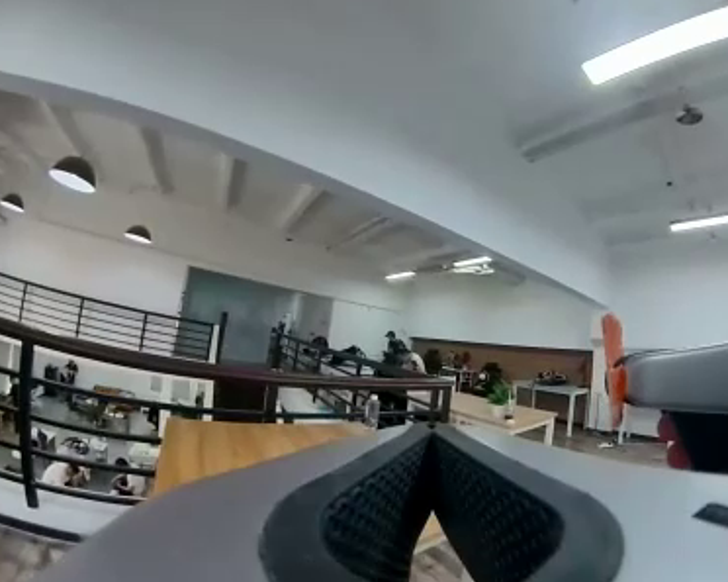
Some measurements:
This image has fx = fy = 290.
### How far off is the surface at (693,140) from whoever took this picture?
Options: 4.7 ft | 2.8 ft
4.7 ft

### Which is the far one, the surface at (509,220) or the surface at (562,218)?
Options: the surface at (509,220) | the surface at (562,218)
the surface at (562,218)

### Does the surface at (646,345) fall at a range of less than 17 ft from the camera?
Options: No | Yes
Yes

